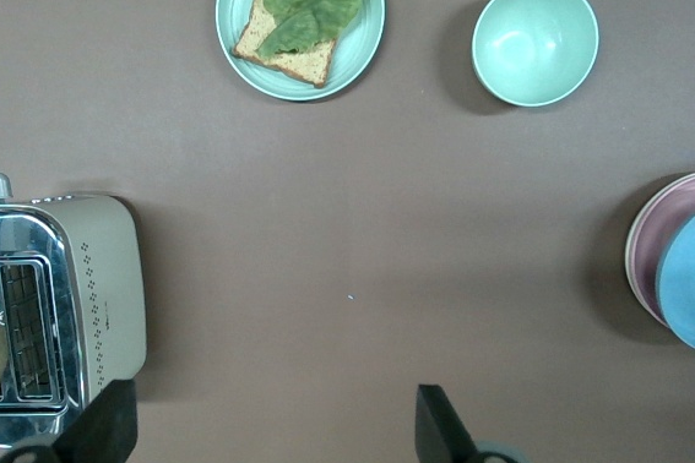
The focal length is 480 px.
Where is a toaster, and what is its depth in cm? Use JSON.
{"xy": [53, 259], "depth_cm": 44.9}
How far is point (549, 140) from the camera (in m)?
0.578
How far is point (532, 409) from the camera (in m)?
0.625
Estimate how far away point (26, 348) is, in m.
0.473
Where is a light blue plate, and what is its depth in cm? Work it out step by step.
Location: (358, 42)
Edges: (216, 15), (384, 15)
Apparent size = 384 - 216 = 168 px
Physical size ~ 19.8 cm
Depth = focal length * physical size / apparent size = 480 * 19.8 / 168 = 56.6 cm
